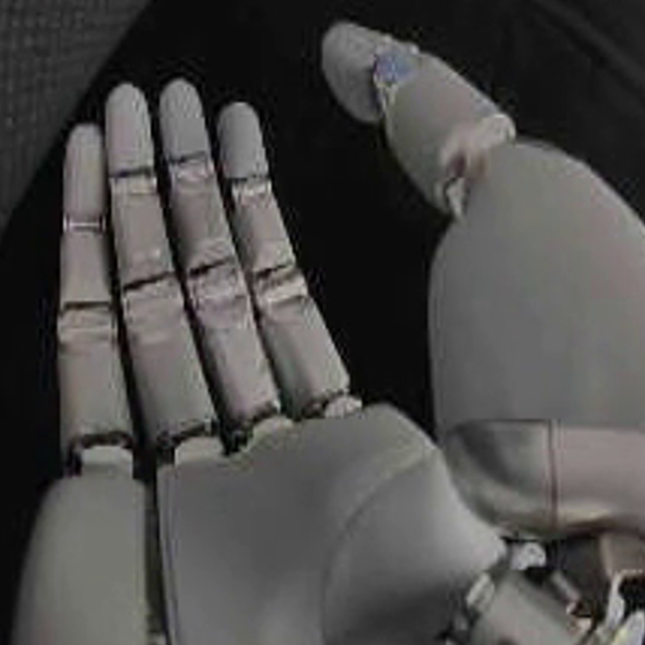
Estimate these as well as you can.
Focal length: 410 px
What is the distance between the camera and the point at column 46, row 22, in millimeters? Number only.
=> 152
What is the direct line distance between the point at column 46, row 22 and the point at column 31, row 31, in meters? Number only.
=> 0.010
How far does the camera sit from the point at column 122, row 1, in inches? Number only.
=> 7.9
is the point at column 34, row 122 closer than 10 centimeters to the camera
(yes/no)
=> No.
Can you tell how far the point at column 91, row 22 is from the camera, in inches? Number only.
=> 7.3
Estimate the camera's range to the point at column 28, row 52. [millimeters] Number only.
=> 151
